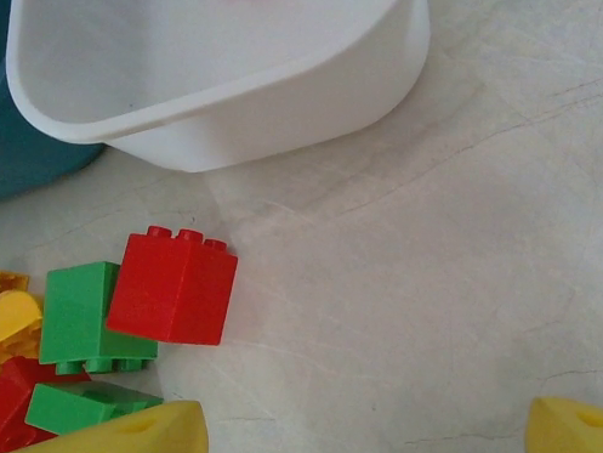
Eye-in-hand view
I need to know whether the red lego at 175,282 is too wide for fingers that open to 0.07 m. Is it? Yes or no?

No.

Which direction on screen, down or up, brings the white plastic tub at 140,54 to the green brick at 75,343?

Down.

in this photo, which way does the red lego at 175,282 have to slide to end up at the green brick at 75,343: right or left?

Left.

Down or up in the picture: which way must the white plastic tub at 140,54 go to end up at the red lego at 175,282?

Down.

